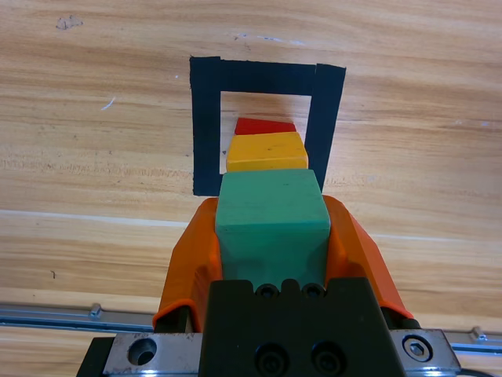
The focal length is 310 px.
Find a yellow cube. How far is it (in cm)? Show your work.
Position in the image: (281, 149)
Edge pixels: (227, 153), (304, 150)
Size in the image = sqrt((304 - 227)^2 + (153 - 150)^2) = 77 px
Actual size ≈ 3.8 cm
Distance from the camera = focal length * actual size / size in the image = 310 * 3.8 / 77 = 15.3 cm
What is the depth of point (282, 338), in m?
0.066
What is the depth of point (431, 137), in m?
0.222
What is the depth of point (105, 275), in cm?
29.2
